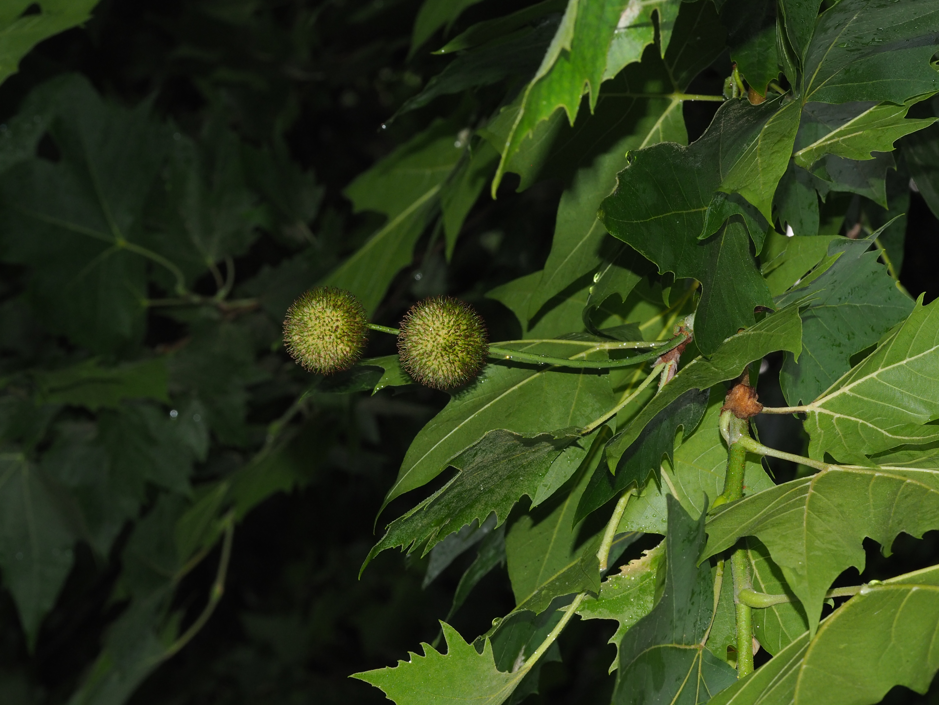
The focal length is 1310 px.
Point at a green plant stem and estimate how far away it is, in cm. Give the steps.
Location: (739, 555)
Opposite edges: (731, 412), (745, 675)
Span in the image = √((745 − 731)² + (675 − 412)²) = 263 px
True span ≈ 7.9 cm
Distance from the camera = focal length × true span ÷ span in the image = 1310 × 7.9 ÷ 263 = 39.3 cm
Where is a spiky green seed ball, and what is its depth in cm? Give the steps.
Location: (442, 342)
Opposite edges: (429, 299), (455, 385)
Span in the image = √((455 − 429)² + (385 − 299)²) = 90 px
True span ≈ 2.8 cm
Distance from the camera = focal length × true span ÷ span in the image = 1310 × 2.8 ÷ 90 = 40.8 cm
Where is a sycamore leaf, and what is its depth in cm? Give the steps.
Location: (684, 202)
Opposite edges: (698, 345), (730, 101)
Span in the image = √((730 − 698)² + (345 − 101)²) = 246 px
True span ≈ 7.2 cm
Distance from the camera = focal length × true span ÷ span in the image = 1310 × 7.2 ÷ 246 = 38.3 cm
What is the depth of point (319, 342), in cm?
41.2
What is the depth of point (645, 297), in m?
0.440
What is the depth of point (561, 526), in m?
0.436
